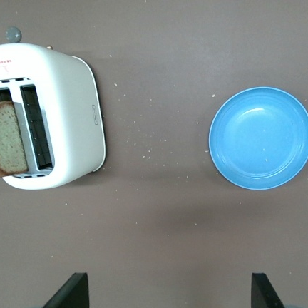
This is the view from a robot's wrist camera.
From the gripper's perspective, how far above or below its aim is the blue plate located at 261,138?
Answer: Up: 4 inches.
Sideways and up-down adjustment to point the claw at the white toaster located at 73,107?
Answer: Left: 7 inches, up: 6 inches.
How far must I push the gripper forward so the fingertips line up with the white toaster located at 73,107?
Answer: Approx. 12 inches.
